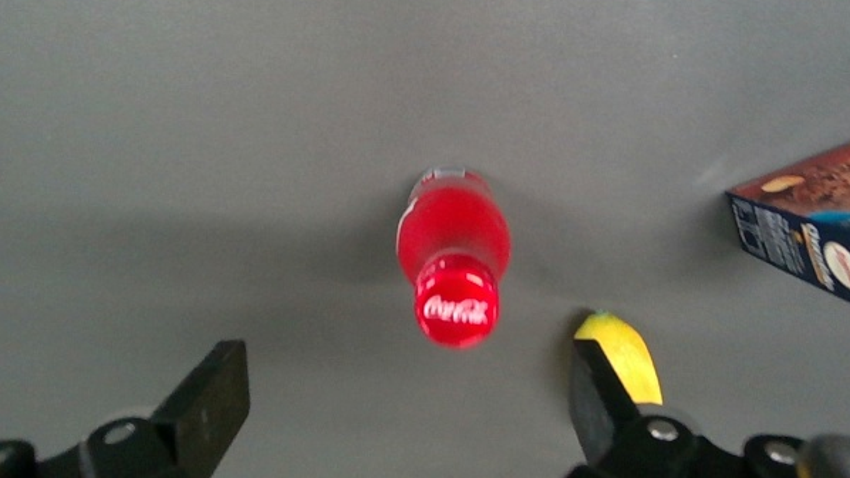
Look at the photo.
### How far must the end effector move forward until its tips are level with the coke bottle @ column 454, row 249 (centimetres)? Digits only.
4.2

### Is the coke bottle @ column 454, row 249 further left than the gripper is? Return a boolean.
False

